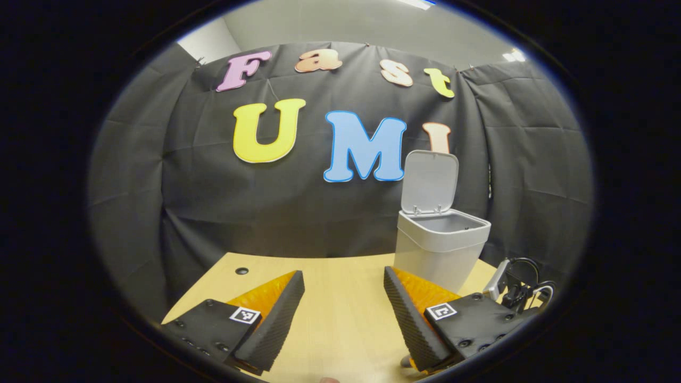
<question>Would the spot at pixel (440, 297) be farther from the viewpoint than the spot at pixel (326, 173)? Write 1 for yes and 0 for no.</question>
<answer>0</answer>
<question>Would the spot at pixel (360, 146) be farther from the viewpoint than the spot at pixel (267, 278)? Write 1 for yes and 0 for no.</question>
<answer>1</answer>
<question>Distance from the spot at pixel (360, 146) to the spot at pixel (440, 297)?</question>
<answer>About 724 mm.</answer>
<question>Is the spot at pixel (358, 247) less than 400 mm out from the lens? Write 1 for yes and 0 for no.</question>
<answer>0</answer>
